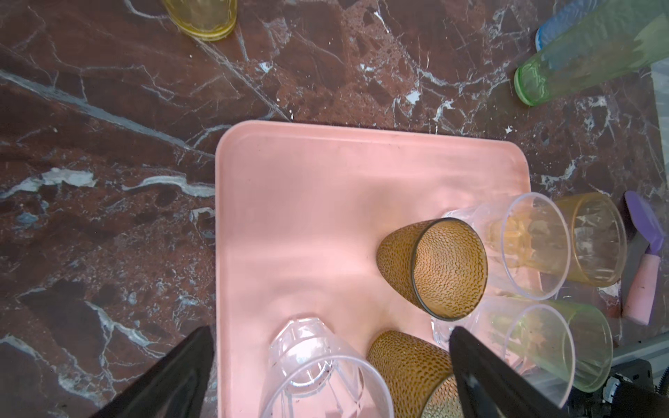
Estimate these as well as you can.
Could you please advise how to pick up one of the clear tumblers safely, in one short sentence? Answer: Grip it gently around its sides and lift it slowly so it doesn't slip or knock its neighbours.
Camera distance of the spot at pixel (485, 376)? Answer: 74 millimetres
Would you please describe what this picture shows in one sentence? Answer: A gripper is positioned over a pink tray holding clear and amber tumblers on a dark reddish-brown marbled surface, with more coloured tumblers and a purple utensil nearby.
distance camera the spot at pixel (231, 252) Answer: 209 millimetres
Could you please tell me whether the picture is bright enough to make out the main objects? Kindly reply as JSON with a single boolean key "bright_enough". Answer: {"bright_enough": true}
How much further from the camera does the spot at pixel (472, 117) appear to be than the tray at pixel (326, 202)? Answer: 73 millimetres
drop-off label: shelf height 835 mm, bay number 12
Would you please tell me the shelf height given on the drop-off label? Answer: The shelf height is 835 mm.
